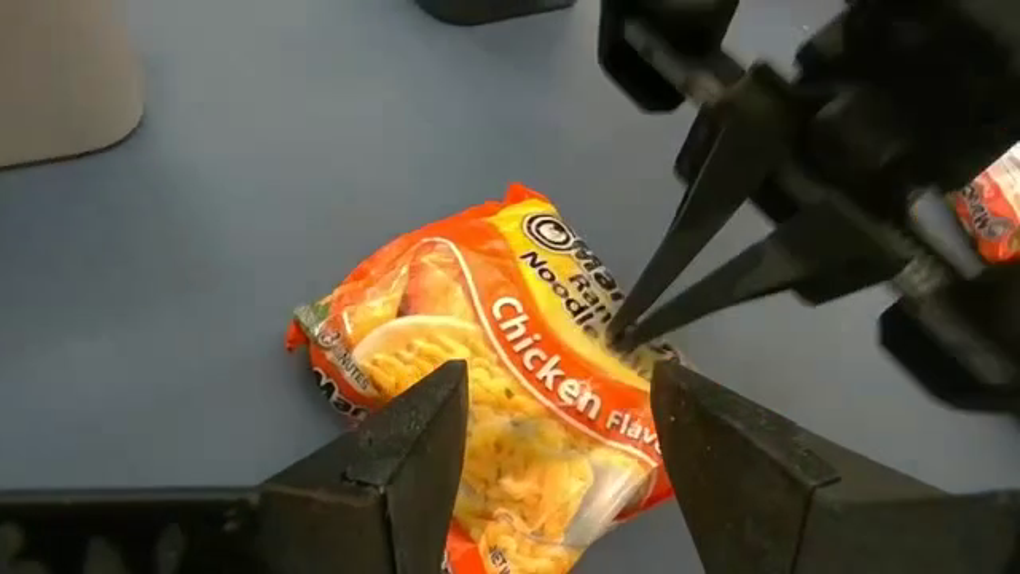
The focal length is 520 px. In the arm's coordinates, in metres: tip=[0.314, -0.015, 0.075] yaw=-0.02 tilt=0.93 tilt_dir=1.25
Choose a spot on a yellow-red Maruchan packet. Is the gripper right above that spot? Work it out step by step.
Yellow-red Maruchan packet: at (486, 289)
Where the gripper would land: (495, 431)
Gap right in the image ≈ -0.004 m
Gap up in the image ≈ 0.044 m
Image right, in the arm's axes = (cos(yaw), sin(yaw)) = (cos(-0.02), sin(-0.02)) = (1.000, -0.020)
Image up, in the arm's axes = (-sin(yaw), cos(yaw)) = (0.020, 1.000)
Move = gap right × image right + gap up × image up = -0.004 × (1.000, -0.020) + 0.044 × (0.020, 1.000) = (-0.003, 0.044) m
New position = tip + move = (0.314, -0.015) + (-0.003, 0.044) = (0.311, 0.029) m
Distance to move = √((-0.003)² + 0.044²) = 0.044 m
Lined up (within 0.02 m)? 0.044 ≥ 0.02, so no
